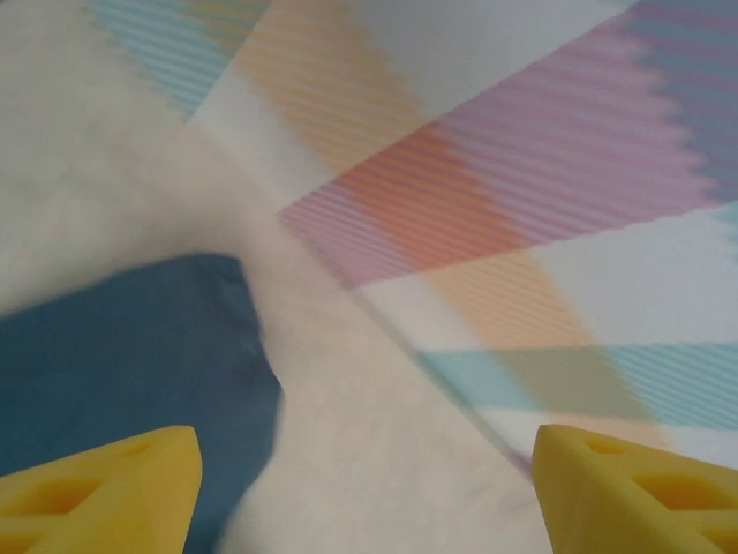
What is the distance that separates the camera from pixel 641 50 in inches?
5.99

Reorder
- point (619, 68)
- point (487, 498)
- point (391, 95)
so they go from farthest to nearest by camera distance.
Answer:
point (487, 498)
point (391, 95)
point (619, 68)

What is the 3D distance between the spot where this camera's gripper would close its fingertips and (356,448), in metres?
0.282

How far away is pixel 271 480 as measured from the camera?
31.3 cm

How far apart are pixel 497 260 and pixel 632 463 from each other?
0.668 ft

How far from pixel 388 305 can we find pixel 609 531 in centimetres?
30.8

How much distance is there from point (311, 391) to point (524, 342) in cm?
15.9

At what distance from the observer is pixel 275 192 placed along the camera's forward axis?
1.086ft

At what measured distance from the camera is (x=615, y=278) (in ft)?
0.767

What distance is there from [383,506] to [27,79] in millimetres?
382

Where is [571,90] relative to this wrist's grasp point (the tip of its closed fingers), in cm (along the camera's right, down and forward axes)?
(8.0, -10.8, 8.1)

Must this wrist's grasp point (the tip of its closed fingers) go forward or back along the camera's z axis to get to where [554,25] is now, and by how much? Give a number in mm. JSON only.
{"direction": "forward", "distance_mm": 67}

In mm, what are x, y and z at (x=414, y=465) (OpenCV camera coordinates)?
(45, 161, 389)

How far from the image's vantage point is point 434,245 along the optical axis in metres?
0.287

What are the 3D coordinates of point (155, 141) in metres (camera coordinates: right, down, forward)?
(-0.137, -0.090, 0.296)

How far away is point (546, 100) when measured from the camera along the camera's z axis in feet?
0.597

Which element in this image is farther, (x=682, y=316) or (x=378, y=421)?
(x=378, y=421)

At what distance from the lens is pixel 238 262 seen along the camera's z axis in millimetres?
318

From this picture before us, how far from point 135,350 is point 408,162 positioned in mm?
195

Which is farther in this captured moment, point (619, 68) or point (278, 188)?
point (278, 188)

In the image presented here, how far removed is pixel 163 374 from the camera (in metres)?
0.275

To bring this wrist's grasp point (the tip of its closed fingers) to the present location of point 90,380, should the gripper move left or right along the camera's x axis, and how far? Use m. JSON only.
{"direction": "left", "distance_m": 0.155}

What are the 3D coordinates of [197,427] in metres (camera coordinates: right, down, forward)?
(-0.103, 0.093, 0.281)

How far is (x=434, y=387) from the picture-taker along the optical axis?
1.357ft

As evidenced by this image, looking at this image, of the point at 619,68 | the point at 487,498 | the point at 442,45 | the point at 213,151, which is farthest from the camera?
the point at 487,498

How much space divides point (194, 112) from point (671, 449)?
16.34 inches

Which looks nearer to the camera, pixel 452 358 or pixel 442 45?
pixel 442 45
